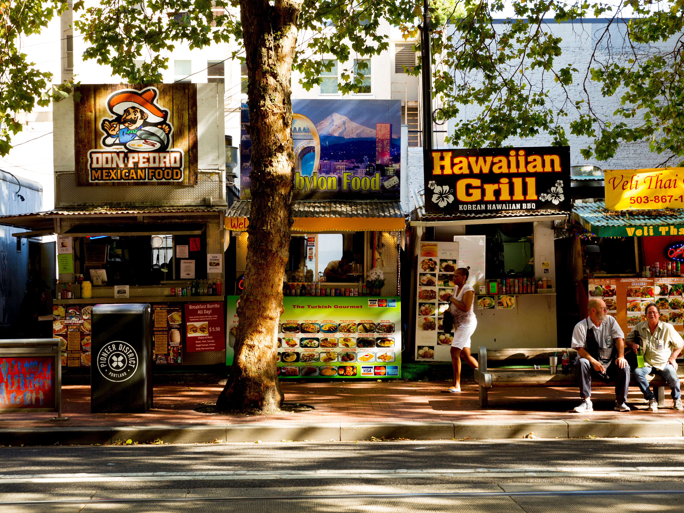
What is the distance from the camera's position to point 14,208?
16239mm

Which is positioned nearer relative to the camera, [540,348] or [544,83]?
[540,348]

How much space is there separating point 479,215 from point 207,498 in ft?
27.0

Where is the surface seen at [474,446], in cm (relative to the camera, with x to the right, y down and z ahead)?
(149, 213, 770)

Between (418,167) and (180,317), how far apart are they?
38.6 feet

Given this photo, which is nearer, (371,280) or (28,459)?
(28,459)

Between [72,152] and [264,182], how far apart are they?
214 inches

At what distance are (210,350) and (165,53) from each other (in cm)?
1764

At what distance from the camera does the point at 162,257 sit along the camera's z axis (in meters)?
13.2

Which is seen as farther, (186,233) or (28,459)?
(186,233)

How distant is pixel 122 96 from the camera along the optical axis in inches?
506

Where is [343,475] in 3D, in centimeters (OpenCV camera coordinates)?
(1, 197, 621)

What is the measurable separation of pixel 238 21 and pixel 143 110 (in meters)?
3.35

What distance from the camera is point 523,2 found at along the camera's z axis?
1388cm

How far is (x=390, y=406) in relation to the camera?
9.79 m

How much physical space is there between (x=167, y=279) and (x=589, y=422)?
8086 mm

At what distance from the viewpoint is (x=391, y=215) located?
39.1 feet

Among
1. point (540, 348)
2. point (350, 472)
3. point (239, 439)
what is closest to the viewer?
point (350, 472)

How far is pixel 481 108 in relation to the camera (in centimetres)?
2443

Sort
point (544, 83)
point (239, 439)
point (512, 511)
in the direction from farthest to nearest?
point (544, 83) → point (239, 439) → point (512, 511)

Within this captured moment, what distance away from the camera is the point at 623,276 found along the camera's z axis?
12.8 meters

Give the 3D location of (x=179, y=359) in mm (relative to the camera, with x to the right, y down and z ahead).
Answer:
(-2938, 1862, 12573)

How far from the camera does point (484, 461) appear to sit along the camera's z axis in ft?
22.2
